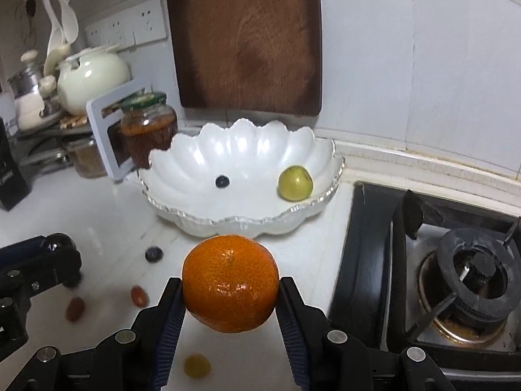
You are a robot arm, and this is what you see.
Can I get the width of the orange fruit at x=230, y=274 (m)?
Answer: 0.039m
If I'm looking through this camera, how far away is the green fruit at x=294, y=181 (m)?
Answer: 0.352m
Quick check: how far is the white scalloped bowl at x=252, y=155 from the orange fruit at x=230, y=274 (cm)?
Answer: 39.6cm
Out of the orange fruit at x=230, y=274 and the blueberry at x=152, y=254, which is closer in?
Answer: the orange fruit
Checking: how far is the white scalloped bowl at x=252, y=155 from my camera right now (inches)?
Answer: 18.9in
